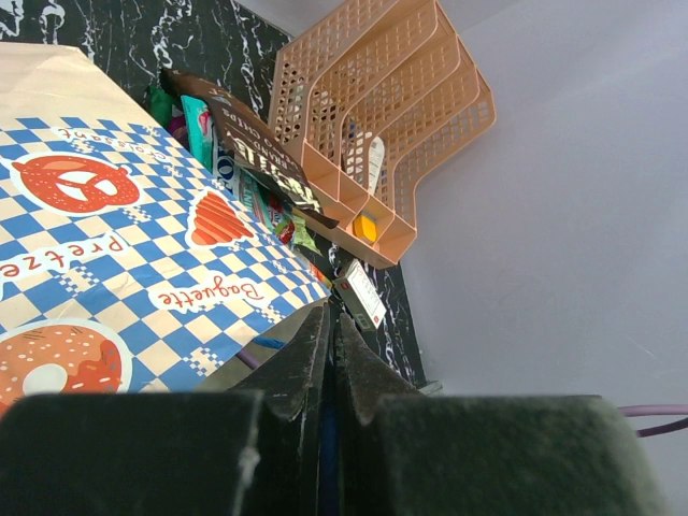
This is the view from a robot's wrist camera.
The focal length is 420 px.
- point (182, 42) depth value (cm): 58.8
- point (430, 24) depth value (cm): 65.3
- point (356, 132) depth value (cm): 80.1
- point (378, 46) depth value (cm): 71.1
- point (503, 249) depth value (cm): 83.9
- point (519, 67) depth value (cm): 84.5
